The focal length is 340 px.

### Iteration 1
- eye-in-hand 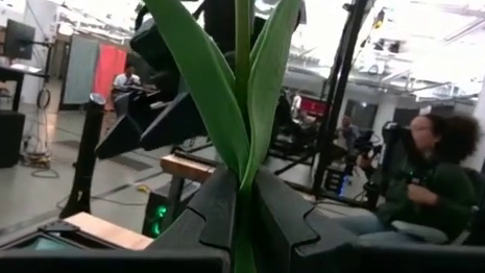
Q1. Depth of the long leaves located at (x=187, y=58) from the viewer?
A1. about 0.10 meters

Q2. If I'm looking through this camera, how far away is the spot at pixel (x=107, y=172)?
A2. about 3.87 meters

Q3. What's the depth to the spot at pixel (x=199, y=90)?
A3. about 0.10 meters

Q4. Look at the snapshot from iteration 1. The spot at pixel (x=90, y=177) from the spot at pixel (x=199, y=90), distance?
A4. about 2.80 meters


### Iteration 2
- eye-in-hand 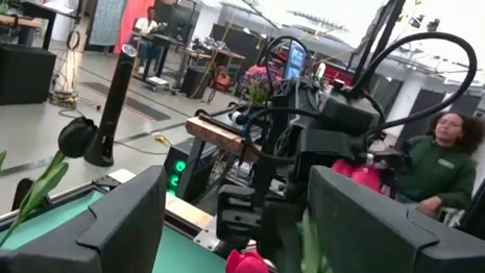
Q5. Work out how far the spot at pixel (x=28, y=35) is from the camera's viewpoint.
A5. about 3.37 meters

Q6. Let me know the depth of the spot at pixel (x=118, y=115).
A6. about 2.76 meters

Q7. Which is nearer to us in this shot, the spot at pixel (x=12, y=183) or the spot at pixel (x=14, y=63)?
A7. the spot at pixel (x=12, y=183)

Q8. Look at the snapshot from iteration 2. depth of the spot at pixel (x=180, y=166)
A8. about 2.33 meters


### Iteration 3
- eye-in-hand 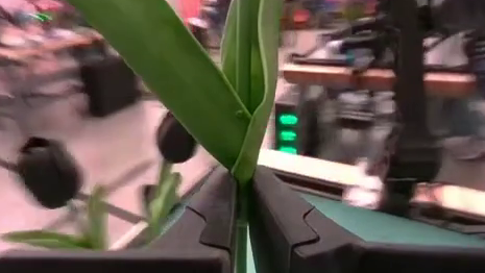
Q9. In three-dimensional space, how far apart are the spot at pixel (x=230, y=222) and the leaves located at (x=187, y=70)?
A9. about 0.04 meters


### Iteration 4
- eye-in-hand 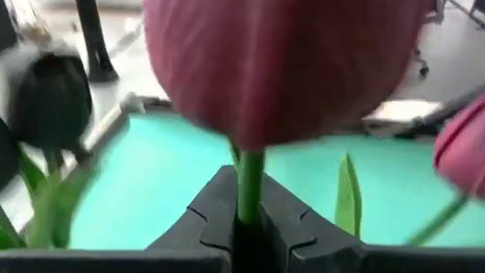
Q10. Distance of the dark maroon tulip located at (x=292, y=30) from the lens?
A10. about 0.06 meters

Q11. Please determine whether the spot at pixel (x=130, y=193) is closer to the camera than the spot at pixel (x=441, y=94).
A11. yes

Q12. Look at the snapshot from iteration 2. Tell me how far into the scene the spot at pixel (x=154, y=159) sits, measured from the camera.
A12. about 3.27 meters

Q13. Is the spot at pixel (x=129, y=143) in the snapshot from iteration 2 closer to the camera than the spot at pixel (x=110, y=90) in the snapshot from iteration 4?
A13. no

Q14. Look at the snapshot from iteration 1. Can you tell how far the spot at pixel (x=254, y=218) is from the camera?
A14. about 0.09 meters

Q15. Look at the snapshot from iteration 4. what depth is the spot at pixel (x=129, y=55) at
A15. about 3.01 meters

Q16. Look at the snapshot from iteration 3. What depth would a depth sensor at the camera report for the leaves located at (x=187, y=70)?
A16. about 0.09 meters

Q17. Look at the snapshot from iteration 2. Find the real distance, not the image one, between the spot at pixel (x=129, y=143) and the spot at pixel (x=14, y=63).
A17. about 1.34 meters

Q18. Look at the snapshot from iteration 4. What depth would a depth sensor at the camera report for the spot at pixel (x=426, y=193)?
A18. about 0.52 meters

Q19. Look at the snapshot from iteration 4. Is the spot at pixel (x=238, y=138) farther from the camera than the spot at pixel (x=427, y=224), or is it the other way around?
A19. the spot at pixel (x=427, y=224)

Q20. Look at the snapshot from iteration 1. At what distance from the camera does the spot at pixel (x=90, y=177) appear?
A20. about 2.60 meters

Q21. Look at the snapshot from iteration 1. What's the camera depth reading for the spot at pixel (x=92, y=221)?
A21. about 0.79 meters

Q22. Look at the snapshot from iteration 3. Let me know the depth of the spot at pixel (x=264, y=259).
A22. about 0.08 meters

